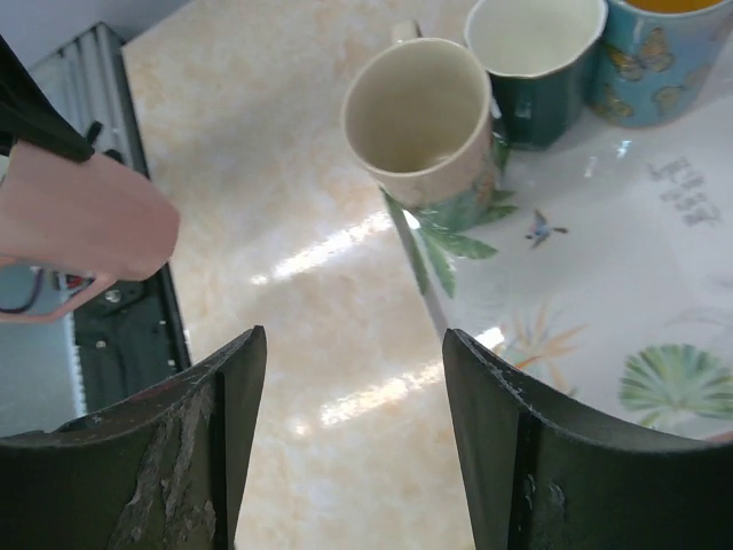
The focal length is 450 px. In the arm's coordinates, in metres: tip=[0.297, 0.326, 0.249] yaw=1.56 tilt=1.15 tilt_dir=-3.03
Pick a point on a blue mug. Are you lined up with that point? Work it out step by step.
Blue mug: at (653, 46)
Going straight down, the gripper lands at: (435, 373)
Gap right in the picture ≈ 0.153 m
Gap up in the picture ≈ 0.187 m
Picture right, in the arm's axes = (cos(yaw), sin(yaw)) = (cos(1.56), sin(1.56)) = (0.011, 1.000)
Picture up, in the arm's axes = (-sin(yaw), cos(yaw)) = (-1.000, 0.011)
Move = gap right × picture right + gap up × picture up = 0.153 × (0.011, 1.000) + 0.187 × (-1.000, 0.011) = (-0.185, 0.155) m
New position = tip + move = (0.297, 0.326) + (-0.185, 0.155) = (0.112, 0.481) m
Distance to move = √((-0.185)² + 0.155²) = 0.241 m
Lined up (within 0.02 m)? 0.241 ≥ 0.02, so no
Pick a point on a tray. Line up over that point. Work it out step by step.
Tray: at (596, 287)
Going straight down, the gripper lands at: (435, 373)
Gap right in the picture ≈ 0.126 m
Gap up in the picture ≈ 0.062 m
Picture right, in the arm's axes = (cos(yaw), sin(yaw)) = (cos(1.56), sin(1.56)) = (0.011, 1.000)
Picture up, in the arm's axes = (-sin(yaw), cos(yaw)) = (-1.000, 0.011)
Move = gap right × picture right + gap up × picture up = 0.126 × (0.011, 1.000) + 0.062 × (-1.000, 0.011) = (-0.061, 0.127) m
New position = tip + move = (0.297, 0.326) + (-0.061, 0.127) = (0.236, 0.453) m
Distance to move = √((-0.061)² + 0.127²) = 0.141 m
Lined up before moving (within 0.02 m)? 0.141 ≥ 0.02, so no
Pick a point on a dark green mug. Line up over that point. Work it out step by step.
Dark green mug: at (533, 46)
Going straight down, the gripper lands at: (435, 373)
Gap right in the picture ≈ 0.087 m
Gap up in the picture ≈ 0.211 m
Picture right, in the arm's axes = (cos(yaw), sin(yaw)) = (cos(1.56), sin(1.56)) = (0.011, 1.000)
Picture up, in the arm's axes = (-sin(yaw), cos(yaw)) = (-1.000, 0.011)
Move = gap right × picture right + gap up × picture up = 0.087 × (0.011, 1.000) + 0.211 × (-1.000, 0.011) = (-0.210, 0.089) m
New position = tip + move = (0.297, 0.326) + (-0.210, 0.089) = (0.087, 0.415) m
Distance to move = √((-0.210)² + 0.089²) = 0.228 m
Lined up before moving (within 0.02 m)? 0.228 ≥ 0.02, so no
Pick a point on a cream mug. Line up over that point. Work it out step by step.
Cream mug: at (418, 115)
Going straight down, the gripper lands at: (435, 373)
Gap right in the picture ≈ 0.005 m (measured in the arm's xy plane; from this camera angle, the point appears left of the landing spot)
Gap up in the picture ≈ 0.181 m
Picture right, in the arm's axes = (cos(yaw), sin(yaw)) = (cos(1.56), sin(1.56)) = (0.011, 1.000)
Picture up, in the arm's axes = (-sin(yaw), cos(yaw)) = (-1.000, 0.011)
Move = gap right × picture right + gap up × picture up = 0.005 × (0.011, 1.000) + 0.181 × (-1.000, 0.011) = (-0.181, 0.007) m
New position = tip + move = (0.297, 0.326) + (-0.181, 0.007) = (0.116, 0.333) m
Distance to move = √((-0.181)² + 0.007²) = 0.181 m
Lined up before moving (within 0.02 m)? 0.181 ≥ 0.02, so no
